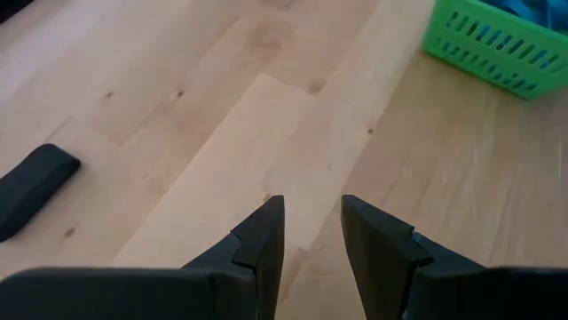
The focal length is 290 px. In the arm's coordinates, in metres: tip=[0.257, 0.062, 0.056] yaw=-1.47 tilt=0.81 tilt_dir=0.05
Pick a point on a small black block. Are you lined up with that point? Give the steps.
Small black block: at (35, 185)
Going straight down, the gripper lands at: (297, 245)
Offset right in the picture ≈ -0.153 m
Offset up in the picture ≈ 0.030 m
Picture right, in the arm's axes = (cos(yaw), sin(yaw)) = (cos(-1.47), sin(-1.47)) = (0.101, -0.995)
Picture up, in the arm's axes = (-sin(yaw), cos(yaw)) = (0.995, 0.101)
Move = offset right * picture right + offset up * picture up = -0.153 * (0.101, -0.995) + 0.030 * (0.995, 0.101) = (0.014, 0.155) m
Goal = tip + move = (0.257, 0.062) + (0.014, 0.155) = (0.271, 0.217) m
Distance to move = sqrt(0.014^2 + 0.155^2) = 0.156 m
Lined up (within 0.02 m)? 0.156 >= 0.02, so no
